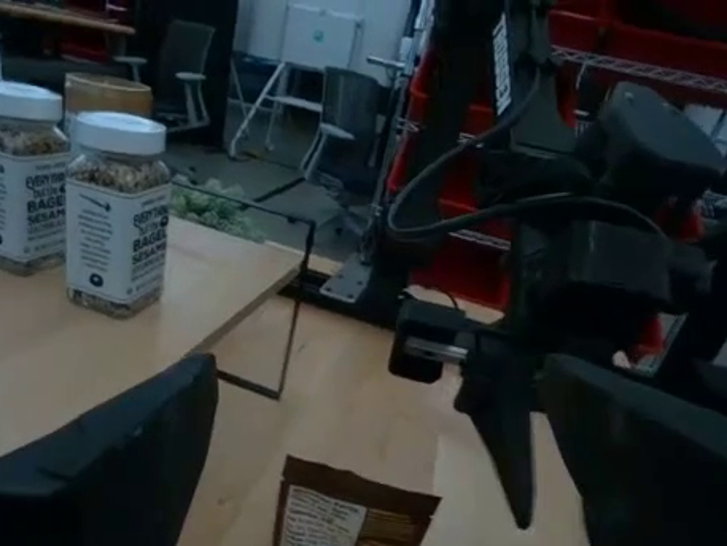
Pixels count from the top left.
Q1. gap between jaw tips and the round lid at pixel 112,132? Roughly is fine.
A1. ~22 centimeters.

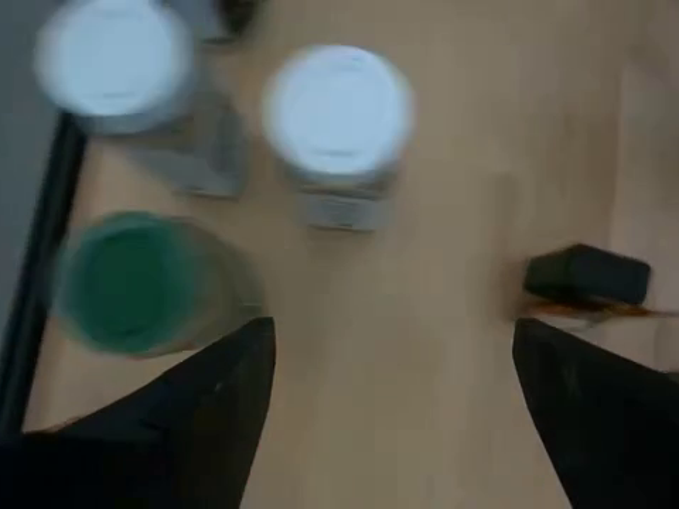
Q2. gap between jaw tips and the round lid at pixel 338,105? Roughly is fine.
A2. ~8 centimeters.

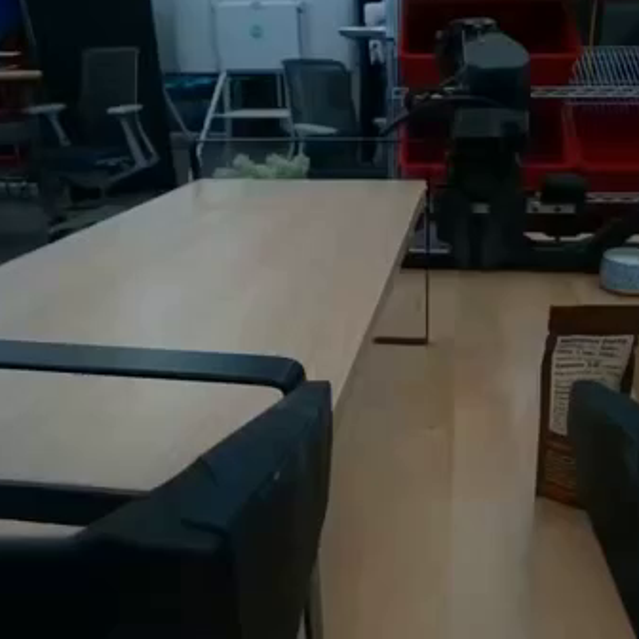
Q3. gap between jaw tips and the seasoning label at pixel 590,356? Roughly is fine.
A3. ~23 centimeters.

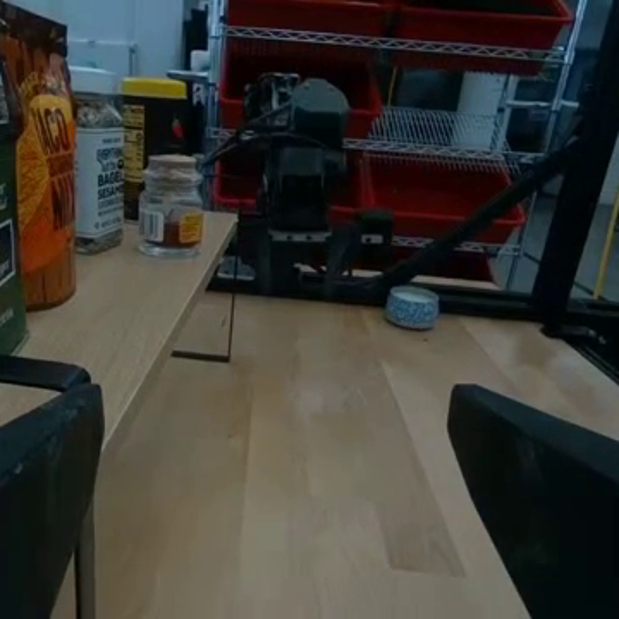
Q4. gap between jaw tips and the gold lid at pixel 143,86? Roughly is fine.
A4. ~37 centimeters.

